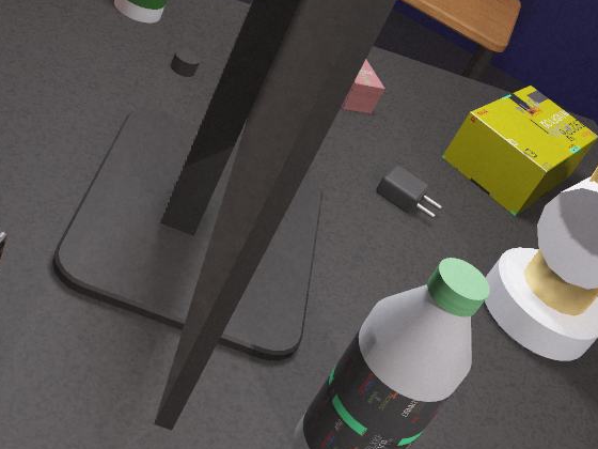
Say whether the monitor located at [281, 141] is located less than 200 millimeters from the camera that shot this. No
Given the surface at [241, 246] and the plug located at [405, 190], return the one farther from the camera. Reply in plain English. I think the plug located at [405, 190].
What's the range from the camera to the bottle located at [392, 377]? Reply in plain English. Around 457 millimeters.
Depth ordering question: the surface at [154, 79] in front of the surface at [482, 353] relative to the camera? No
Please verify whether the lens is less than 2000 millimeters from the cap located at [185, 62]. Yes
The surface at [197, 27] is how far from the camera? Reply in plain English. 871 millimeters, roughly.
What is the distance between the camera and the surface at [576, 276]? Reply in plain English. Estimated at 651 millimeters.
